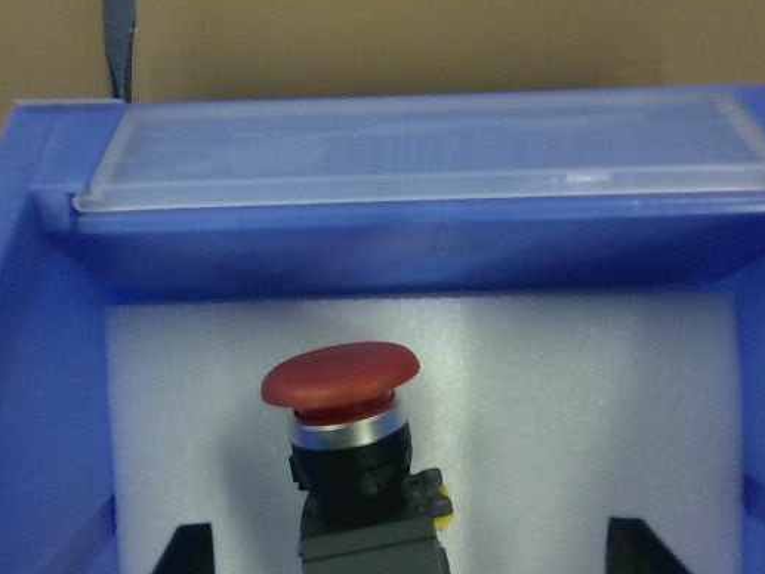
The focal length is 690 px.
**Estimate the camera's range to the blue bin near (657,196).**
14.8 cm.

